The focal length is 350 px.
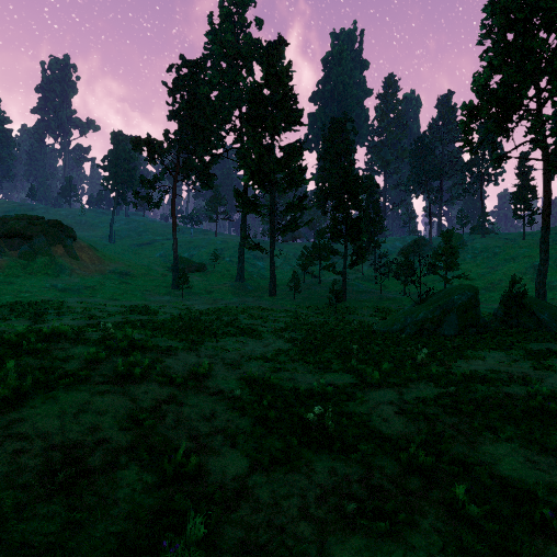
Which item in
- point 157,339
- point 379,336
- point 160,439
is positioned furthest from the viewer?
point 379,336

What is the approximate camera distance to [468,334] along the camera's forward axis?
69.5ft

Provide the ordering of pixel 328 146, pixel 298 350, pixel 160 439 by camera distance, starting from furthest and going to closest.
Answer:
pixel 328 146
pixel 298 350
pixel 160 439

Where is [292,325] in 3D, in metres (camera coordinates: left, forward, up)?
(-1.13, 27.94, -3.73)

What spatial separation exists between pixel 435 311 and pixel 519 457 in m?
15.7

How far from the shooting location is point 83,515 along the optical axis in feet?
15.1

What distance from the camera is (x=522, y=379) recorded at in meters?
11.4

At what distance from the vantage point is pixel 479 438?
24.7ft

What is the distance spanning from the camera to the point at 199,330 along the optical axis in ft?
73.2

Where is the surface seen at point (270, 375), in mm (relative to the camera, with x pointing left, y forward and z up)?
(260, 11700, -3246)

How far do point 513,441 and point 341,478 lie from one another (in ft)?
13.5

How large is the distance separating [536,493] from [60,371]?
9.76 m

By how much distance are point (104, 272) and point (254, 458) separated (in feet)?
161

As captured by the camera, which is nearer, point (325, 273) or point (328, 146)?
point (328, 146)

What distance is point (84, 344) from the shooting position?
35.4 feet

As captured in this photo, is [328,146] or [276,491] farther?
[328,146]

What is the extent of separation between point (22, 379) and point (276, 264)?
66036 millimetres

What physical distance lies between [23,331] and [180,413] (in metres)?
6.77

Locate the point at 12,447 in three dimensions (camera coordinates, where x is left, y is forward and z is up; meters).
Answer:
(3.96, 5.32, -2.53)

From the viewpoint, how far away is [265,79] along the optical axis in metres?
43.6

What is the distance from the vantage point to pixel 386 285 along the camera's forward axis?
54733mm

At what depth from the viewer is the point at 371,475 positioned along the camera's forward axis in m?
6.15

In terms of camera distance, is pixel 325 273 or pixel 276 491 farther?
pixel 325 273
